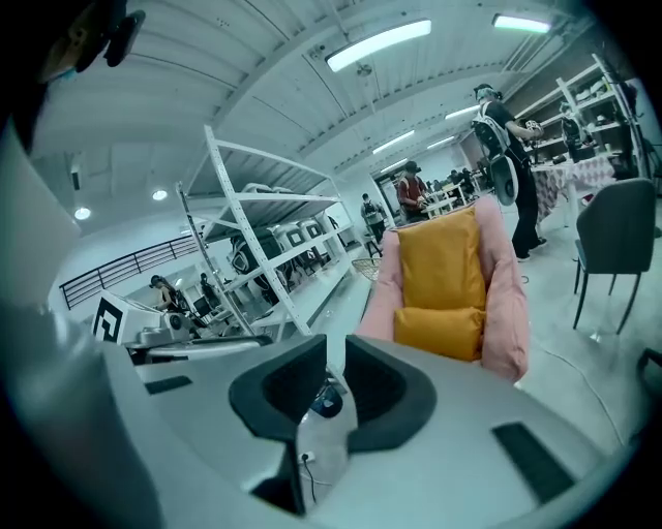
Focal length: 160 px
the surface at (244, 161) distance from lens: 1014mm
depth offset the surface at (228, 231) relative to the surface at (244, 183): -185mm
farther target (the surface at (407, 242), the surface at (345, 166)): the surface at (345, 166)
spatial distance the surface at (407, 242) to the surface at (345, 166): 4846mm
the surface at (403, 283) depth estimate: 711mm
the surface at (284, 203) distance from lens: 1283mm
